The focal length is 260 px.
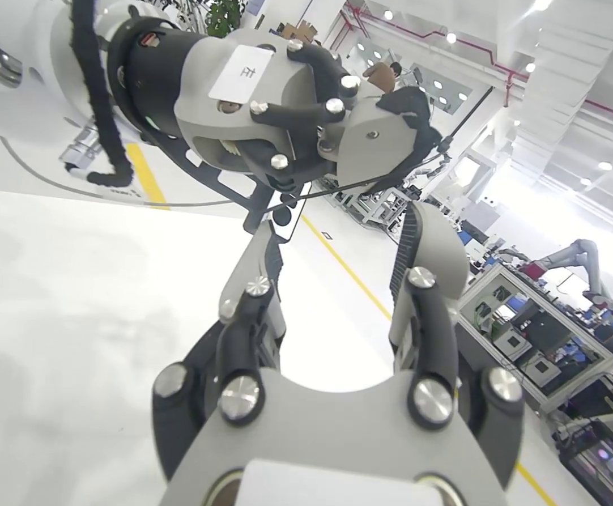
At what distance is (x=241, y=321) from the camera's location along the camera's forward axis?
0.251 ft

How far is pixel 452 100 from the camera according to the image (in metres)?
5.302

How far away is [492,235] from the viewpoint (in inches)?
208.12

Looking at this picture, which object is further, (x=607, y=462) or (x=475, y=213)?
(x=475, y=213)

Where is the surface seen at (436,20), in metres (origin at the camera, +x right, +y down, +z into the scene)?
(2.758, -4.955, 4.435)

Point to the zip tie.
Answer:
(351, 185)

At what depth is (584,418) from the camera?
7.551 feet

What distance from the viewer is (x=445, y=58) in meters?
5.014

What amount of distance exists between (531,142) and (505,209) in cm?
160.4

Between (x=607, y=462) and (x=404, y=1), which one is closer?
(x=607, y=462)

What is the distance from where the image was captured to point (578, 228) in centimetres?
471.2

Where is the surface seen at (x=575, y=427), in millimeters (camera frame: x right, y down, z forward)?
(2384, 1526, 2154)

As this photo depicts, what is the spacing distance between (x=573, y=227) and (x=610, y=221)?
658 mm

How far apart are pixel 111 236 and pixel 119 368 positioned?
187 mm

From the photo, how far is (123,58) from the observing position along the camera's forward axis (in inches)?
4.79

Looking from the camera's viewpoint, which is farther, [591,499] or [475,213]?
[475,213]

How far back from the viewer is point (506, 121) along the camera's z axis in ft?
16.117

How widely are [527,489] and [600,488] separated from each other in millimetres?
1082
